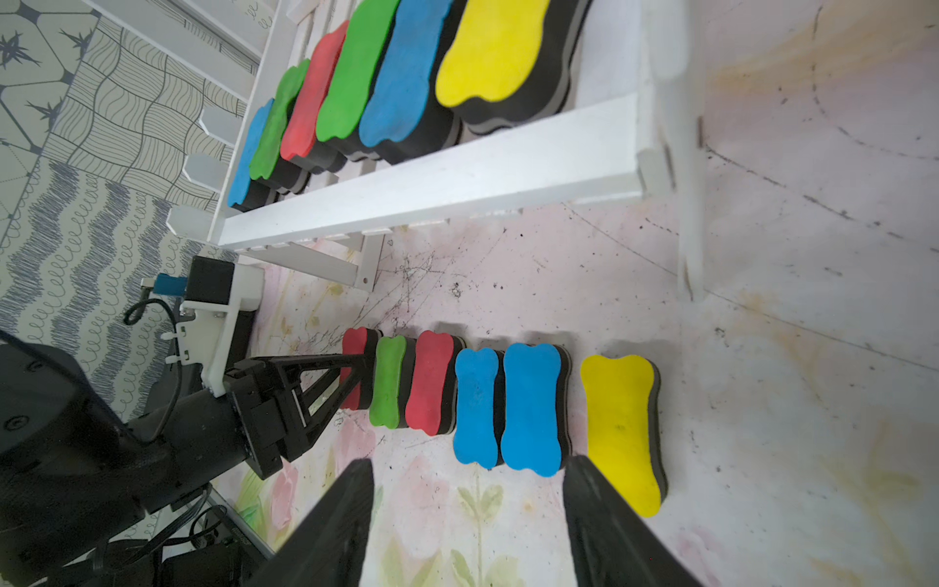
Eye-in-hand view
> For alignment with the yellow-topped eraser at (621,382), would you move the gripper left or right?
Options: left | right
right
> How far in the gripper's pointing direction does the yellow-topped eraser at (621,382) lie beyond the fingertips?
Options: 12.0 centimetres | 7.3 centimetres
7.3 centimetres
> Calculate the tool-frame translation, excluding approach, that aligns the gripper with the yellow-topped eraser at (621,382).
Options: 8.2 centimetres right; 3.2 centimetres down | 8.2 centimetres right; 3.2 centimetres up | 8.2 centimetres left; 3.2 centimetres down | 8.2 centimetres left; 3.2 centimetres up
8.2 centimetres right; 3.2 centimetres down
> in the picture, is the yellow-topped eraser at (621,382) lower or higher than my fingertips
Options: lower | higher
higher
